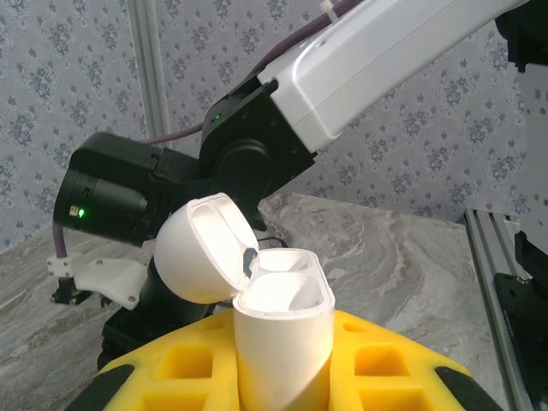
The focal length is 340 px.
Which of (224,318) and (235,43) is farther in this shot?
(235,43)

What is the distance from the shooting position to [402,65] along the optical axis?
20.0 cm

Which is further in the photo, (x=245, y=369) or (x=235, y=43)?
(x=235, y=43)

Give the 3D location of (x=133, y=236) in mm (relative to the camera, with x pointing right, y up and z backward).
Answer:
(-100, -21, -231)

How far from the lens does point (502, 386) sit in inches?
13.90

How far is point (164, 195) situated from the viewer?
227 mm

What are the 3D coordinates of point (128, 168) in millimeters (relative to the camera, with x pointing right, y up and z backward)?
(-97, 25, -217)

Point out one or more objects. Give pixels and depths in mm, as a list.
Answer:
- charging case (283,338): 61 mm

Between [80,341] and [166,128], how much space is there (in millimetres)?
579

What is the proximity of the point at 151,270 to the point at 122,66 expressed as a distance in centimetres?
62.1

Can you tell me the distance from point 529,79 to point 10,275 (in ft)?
2.152

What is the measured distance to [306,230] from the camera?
23.73 inches

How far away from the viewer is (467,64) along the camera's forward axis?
0.580m

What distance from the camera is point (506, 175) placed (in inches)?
25.06

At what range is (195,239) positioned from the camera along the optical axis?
0.200 feet

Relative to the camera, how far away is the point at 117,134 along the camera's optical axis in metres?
0.741

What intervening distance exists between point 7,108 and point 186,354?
63.2 centimetres
